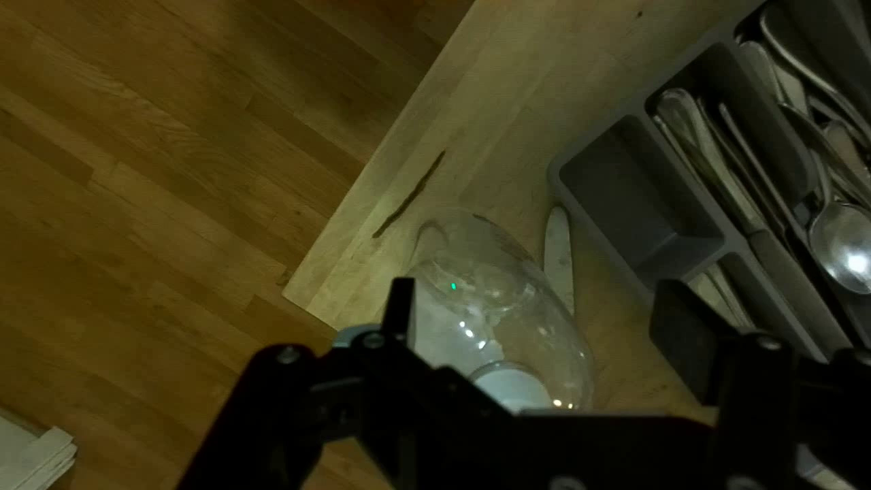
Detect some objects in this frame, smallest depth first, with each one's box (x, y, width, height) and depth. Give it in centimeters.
clear glass: [408, 209, 185, 203]; 18.5 cm
metal spoon: [760, 5, 111, 135]; 32.5 cm
metal spoon: [780, 105, 91, 190]; 34.4 cm
gray cutlery tray: [548, 2, 323, 358]; 35.9 cm
white paper stack: [0, 417, 77, 73]; 133.2 cm

